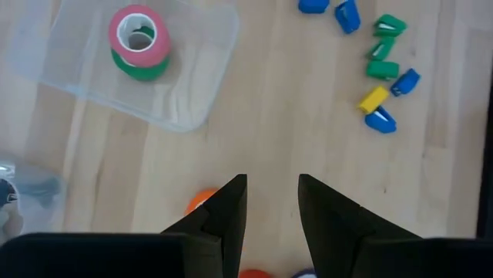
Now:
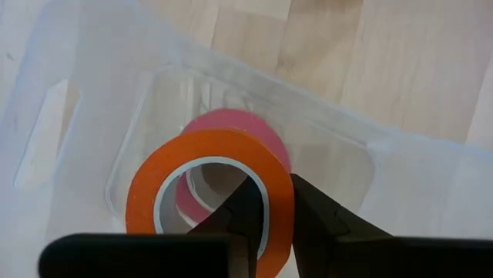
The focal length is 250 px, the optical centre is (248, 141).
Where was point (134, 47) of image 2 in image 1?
out of view
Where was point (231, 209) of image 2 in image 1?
on the gripper
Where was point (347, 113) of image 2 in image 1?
[208, 25]
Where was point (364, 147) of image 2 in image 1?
[219, 43]
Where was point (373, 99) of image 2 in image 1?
[221, 18]
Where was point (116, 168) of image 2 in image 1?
[81, 59]
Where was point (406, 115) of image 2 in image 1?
[239, 26]
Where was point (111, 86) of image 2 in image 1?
[78, 14]
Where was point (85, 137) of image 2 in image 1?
[62, 42]
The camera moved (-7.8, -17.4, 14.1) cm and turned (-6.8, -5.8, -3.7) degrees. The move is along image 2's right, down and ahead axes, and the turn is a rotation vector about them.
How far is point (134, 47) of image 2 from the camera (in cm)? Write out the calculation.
In image 1: out of view, so can't triangulate
Depth ≈ 17.1 cm
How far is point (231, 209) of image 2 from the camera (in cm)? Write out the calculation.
In image 1: it moves with the camera, so can't triangulate
Depth ≈ 7.1 cm
